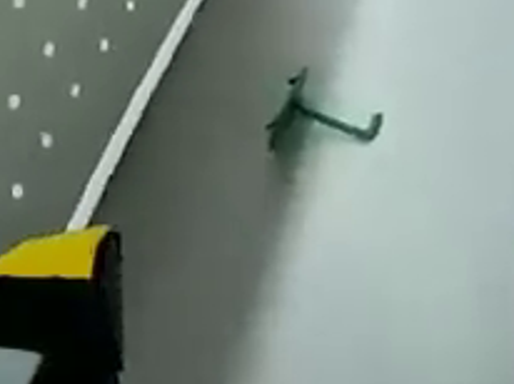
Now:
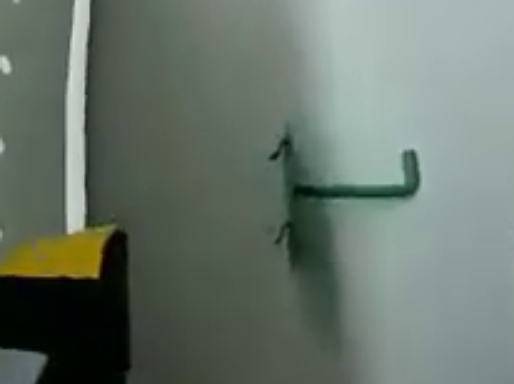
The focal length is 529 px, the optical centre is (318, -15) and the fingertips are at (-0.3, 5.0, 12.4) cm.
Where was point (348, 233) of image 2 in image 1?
[313, 144]
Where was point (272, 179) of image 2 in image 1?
[282, 92]
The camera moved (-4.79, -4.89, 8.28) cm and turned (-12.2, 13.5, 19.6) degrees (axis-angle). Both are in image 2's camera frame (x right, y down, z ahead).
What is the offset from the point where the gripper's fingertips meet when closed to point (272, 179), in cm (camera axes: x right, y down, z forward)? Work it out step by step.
In image 1: (282, 92)
Lens distortion: small
Without the rotation = (282, 92) rotated by (12.2, -13.5, -19.6) degrees = (177, 9)
Parallax in y = 9 - 179 = -170 px
Pixels from centre = 9 - (-15) = 24 px
Depth = (focal length · move down - pixels from centre · move ahead) / parallax = (529 · (-4.89) - 24 · 8.28) / (-170) = (-2586.81 - 198.72) / (-170) = -2785.53 / (-170) = 16.4 cm
Right of the camera ≈ -1.5 cm
Down from the camera ≈ 6.3 cm
From the fingertips = (right, down, depth) - fingertips = (-1.5, 6.3, 16.4) - (-0.3, 5.0, 12.4) = (-1.2, 1.3, 4.0) cm
Would the fingertips close on that exact spot? no
